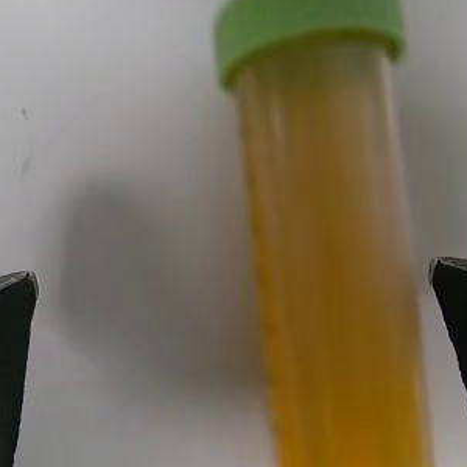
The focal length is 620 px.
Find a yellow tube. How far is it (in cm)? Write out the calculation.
Location: (333, 284)
Edge pixels: (255, 256), (410, 245)
Size in pixels = √((410 - 255)² + (256 - 245)²) = 155 px
True size ≈ 2.3 cm
Depth = focal length × true size / size in pixels = 620 × 2.3 / 155 = 9.2 cm
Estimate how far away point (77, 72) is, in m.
0.125
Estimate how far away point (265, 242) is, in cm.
9.4
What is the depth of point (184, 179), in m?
0.123
